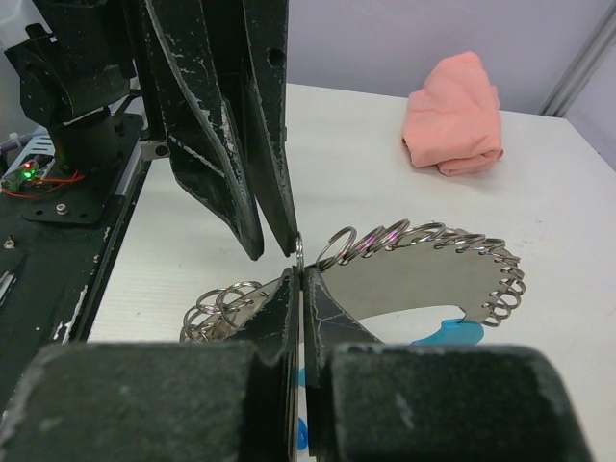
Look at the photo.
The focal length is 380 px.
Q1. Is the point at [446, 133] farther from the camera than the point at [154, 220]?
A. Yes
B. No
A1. A

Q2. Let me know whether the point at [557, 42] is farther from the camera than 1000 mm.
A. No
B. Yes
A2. A

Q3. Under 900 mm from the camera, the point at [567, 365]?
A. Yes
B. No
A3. A

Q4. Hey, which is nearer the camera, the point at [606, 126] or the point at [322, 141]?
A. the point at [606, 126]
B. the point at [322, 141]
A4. B

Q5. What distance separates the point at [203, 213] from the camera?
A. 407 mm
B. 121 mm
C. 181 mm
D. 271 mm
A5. A

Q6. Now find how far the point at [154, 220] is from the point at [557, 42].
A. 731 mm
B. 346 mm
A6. A

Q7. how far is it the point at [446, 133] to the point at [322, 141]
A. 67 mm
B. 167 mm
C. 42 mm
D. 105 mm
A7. B

